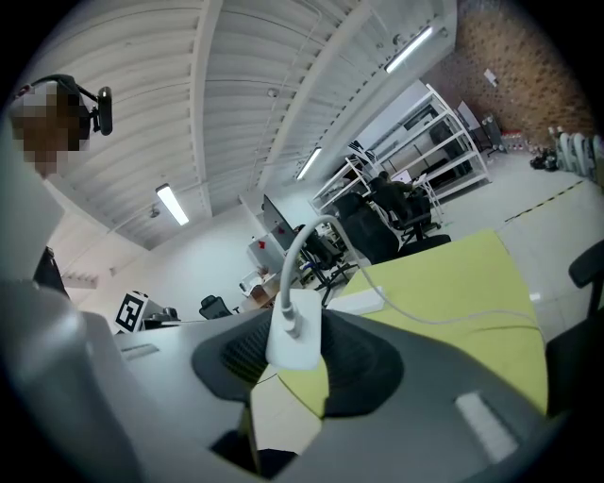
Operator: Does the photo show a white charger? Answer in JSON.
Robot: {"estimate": true}
